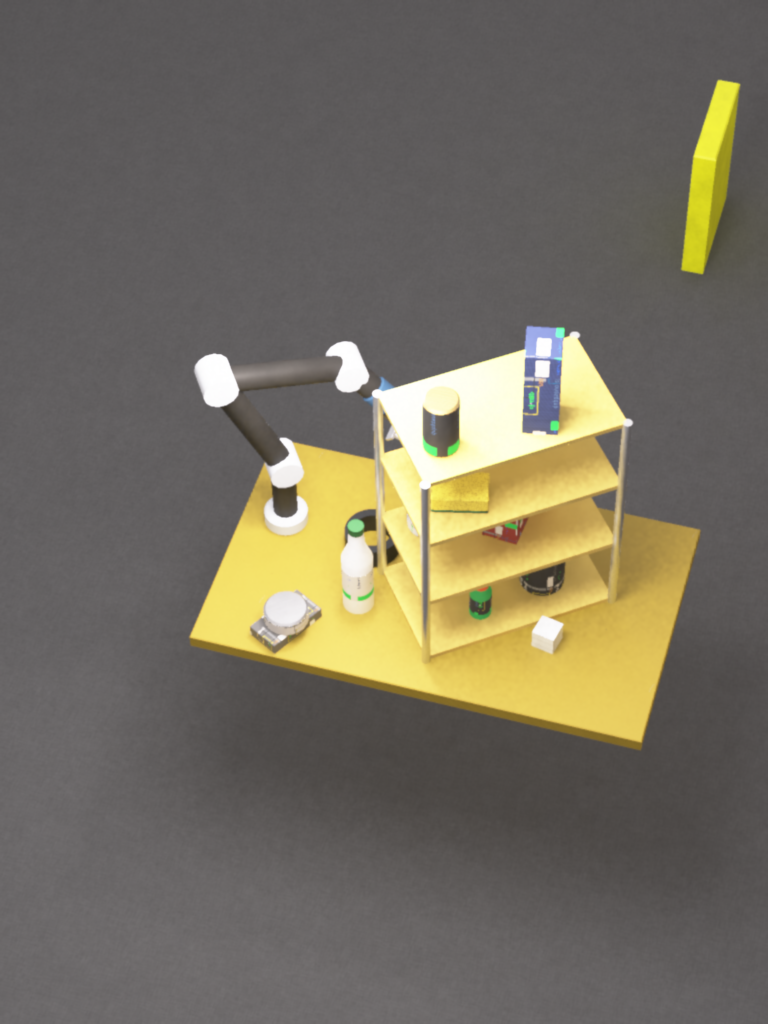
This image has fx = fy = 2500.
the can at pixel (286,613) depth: 15.5 feet
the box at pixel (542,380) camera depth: 14.1 feet
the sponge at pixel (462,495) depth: 14.7 feet
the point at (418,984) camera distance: 16.5 feet
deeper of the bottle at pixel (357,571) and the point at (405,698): The point at (405,698)
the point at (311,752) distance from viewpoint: 17.6 feet
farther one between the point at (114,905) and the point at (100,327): The point at (100,327)
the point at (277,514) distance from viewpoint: 16.1 feet
